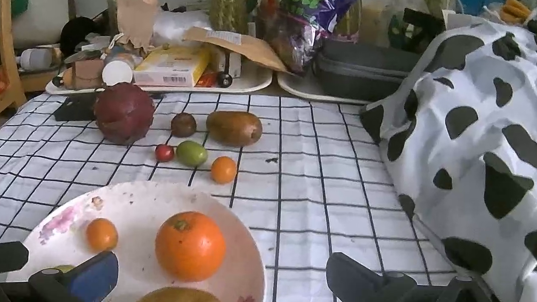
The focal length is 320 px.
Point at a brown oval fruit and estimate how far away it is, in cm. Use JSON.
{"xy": [234, 127], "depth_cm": 36.3}
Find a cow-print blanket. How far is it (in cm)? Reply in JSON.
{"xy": [482, 136], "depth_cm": 27.4}
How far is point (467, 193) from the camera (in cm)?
23.8
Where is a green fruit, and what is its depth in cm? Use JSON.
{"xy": [191, 152], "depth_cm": 34.5}
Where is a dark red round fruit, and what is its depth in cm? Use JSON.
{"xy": [124, 113], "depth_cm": 35.5}
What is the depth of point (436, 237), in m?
0.254
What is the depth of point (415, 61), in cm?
41.2
